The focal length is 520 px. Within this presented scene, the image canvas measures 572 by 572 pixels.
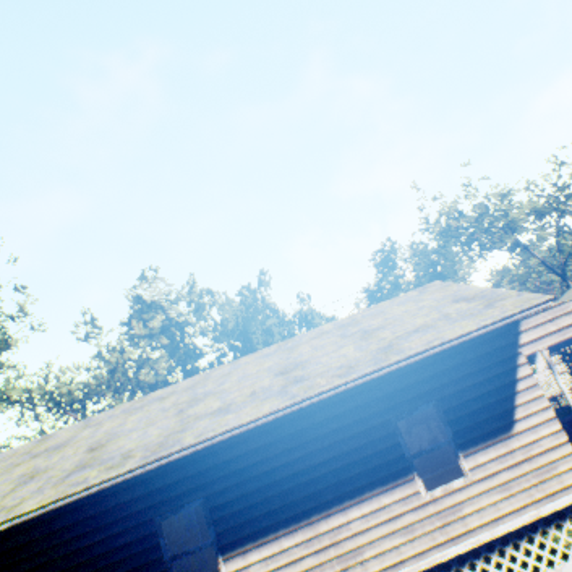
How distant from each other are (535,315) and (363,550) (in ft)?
19.3

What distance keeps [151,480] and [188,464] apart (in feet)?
2.57

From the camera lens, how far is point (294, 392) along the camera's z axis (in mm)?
10372

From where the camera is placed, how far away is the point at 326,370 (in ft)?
36.4

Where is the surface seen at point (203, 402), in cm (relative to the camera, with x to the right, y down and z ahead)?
(-189, 267, 1259)

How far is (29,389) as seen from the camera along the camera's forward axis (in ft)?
161

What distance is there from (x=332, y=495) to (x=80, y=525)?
4.96 m

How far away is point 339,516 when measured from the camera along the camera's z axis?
10.5m

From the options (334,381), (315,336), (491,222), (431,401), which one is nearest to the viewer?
(334,381)

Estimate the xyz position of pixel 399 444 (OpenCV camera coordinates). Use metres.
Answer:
(2.31, 3.14, 10.68)

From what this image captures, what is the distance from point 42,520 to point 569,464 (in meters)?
10.4

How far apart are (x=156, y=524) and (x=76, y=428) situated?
599cm

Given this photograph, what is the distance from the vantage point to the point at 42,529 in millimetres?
10869

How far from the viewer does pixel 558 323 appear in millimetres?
11012

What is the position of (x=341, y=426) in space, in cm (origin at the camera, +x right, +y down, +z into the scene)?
(116, 282, 1087)

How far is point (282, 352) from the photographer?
14880 millimetres

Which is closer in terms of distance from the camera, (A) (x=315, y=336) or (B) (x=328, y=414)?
(B) (x=328, y=414)

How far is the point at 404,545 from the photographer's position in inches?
403

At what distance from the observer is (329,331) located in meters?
15.3

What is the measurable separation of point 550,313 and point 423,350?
3.42 m

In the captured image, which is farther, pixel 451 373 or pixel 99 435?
pixel 99 435

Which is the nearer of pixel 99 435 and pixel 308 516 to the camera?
pixel 308 516

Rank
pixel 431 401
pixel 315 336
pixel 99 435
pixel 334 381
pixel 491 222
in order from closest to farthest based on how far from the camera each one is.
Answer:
1. pixel 334 381
2. pixel 431 401
3. pixel 99 435
4. pixel 315 336
5. pixel 491 222
